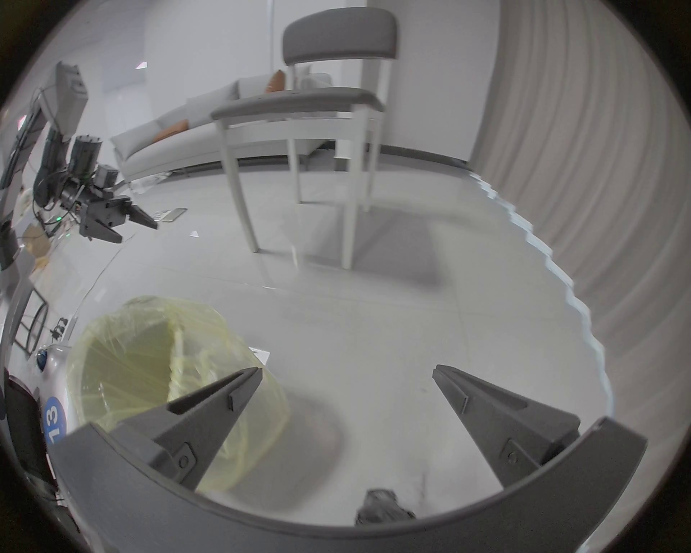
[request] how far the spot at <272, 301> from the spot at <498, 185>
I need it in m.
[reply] 1.691 metres
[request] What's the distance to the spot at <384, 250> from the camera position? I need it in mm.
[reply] 627 millimetres
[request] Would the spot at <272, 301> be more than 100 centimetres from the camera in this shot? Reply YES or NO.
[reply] NO
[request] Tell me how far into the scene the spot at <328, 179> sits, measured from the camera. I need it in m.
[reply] 1.066 metres
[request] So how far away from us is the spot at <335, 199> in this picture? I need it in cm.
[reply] 87.7 centimetres
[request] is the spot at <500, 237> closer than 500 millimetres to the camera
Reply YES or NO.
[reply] NO
